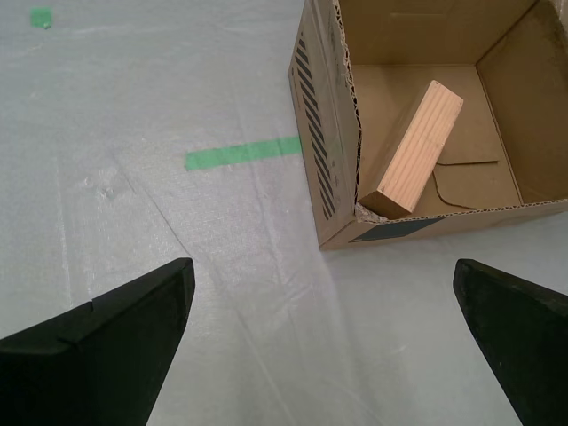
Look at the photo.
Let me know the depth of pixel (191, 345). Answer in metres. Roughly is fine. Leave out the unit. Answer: 0.28
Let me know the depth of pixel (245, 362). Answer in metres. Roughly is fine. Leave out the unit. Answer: 0.29
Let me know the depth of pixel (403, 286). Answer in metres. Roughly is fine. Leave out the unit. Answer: 0.32
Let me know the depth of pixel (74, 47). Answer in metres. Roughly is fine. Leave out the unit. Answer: 0.34
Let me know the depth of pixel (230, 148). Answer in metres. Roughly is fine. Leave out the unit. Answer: 0.34
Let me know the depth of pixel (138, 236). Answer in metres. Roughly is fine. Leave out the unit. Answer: 0.30
